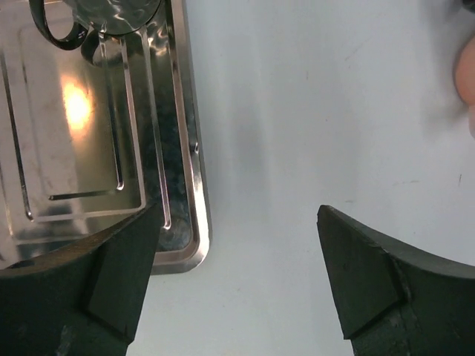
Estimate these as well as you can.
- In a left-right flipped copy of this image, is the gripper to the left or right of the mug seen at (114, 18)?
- left
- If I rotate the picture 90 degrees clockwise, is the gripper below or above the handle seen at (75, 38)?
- below
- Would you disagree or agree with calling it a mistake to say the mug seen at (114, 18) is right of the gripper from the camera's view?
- agree
